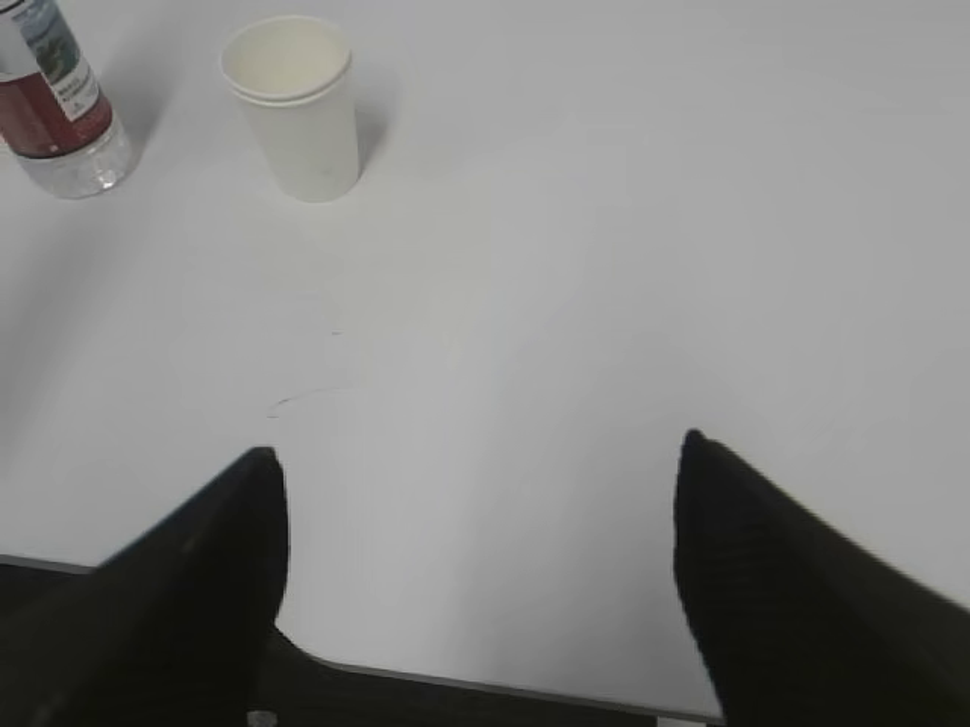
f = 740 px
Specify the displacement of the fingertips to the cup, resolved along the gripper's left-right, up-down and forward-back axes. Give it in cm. Left by 10.9 cm, up by 3.7 cm, forward by 37.2 cm.
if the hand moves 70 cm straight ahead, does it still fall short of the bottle Nope.
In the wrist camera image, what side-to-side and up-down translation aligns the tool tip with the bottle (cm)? Left by 23.3 cm, up by 0.3 cm.
